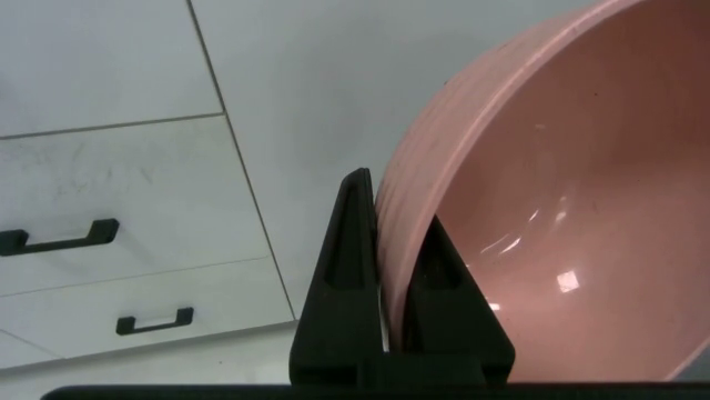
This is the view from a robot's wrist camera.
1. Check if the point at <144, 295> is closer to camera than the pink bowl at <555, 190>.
No
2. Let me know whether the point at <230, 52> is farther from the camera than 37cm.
No
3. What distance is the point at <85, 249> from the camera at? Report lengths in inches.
13.1in
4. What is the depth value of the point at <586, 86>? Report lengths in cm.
13.1cm
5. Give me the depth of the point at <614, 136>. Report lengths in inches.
5.7in
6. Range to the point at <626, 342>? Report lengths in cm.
15.4cm
